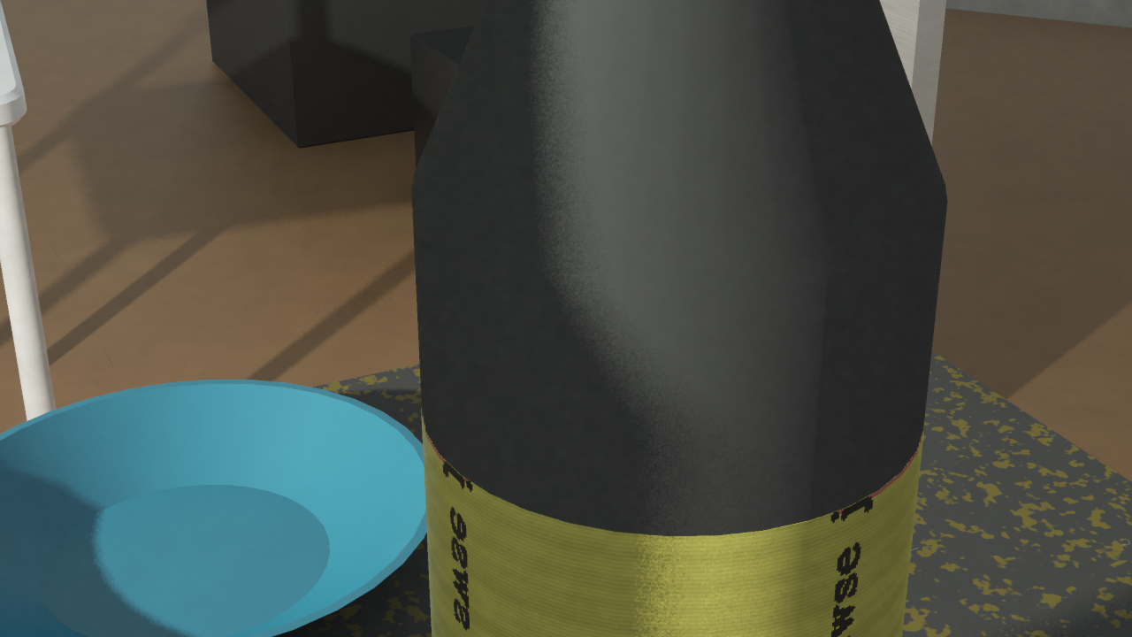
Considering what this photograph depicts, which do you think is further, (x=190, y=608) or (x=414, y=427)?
(x=414, y=427)

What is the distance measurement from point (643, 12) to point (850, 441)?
63 mm

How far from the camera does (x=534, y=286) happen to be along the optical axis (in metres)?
0.205

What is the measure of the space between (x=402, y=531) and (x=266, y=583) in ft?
0.138

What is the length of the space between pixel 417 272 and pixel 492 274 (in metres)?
0.025

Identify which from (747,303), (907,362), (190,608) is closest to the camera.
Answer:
(747,303)

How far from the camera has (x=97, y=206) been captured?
243.5cm

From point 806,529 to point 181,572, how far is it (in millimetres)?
285

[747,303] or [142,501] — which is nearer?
[747,303]

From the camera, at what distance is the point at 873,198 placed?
0.679ft

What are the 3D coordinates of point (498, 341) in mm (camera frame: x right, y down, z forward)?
(-9, 3, 213)

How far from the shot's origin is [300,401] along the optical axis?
0.516m

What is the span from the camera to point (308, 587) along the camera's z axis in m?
0.456

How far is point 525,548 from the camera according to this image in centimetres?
22.3

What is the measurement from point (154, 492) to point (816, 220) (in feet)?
1.130

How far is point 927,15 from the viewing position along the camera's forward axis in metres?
1.490

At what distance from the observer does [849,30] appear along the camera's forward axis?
0.206 metres

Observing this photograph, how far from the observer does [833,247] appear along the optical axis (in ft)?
0.666

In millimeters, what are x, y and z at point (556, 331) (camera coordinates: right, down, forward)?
(-1, 2, 206)

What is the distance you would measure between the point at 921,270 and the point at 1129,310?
2.001 meters

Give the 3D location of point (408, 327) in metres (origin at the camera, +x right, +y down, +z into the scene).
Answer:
(-0.200, 0.012, 2.060)

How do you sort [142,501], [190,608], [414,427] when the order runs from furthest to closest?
[414,427]
[142,501]
[190,608]

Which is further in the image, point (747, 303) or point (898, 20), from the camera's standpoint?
point (898, 20)
